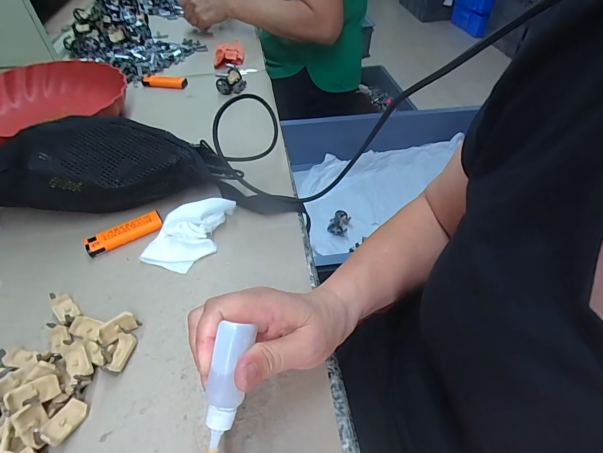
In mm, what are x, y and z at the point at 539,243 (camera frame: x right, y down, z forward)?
(120, 9, 172)

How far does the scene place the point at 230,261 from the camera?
1.182ft

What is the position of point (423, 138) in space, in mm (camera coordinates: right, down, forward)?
(304, -219, 848)

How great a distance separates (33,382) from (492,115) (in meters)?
0.38

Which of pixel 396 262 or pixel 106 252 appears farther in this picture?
pixel 106 252

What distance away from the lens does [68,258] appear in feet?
1.21

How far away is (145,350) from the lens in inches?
11.74

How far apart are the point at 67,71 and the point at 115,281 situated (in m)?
0.48

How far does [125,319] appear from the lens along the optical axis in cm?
30.3

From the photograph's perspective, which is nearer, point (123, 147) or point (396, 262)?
point (396, 262)

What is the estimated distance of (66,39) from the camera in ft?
2.50

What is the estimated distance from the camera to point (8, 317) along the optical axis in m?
0.33

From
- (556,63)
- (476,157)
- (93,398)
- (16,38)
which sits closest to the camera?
(556,63)

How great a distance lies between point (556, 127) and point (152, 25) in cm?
107.1

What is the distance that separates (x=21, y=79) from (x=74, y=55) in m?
0.18

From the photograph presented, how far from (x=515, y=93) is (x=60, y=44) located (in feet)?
3.12

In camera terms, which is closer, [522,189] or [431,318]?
[522,189]

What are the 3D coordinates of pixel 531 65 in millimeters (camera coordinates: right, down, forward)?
(130, -91, 192)

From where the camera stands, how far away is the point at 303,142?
836mm

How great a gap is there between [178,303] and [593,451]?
1.002 feet

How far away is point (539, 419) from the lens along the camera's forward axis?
0.537ft

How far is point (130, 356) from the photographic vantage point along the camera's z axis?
295mm

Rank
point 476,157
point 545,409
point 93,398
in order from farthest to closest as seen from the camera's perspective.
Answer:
point 93,398, point 476,157, point 545,409
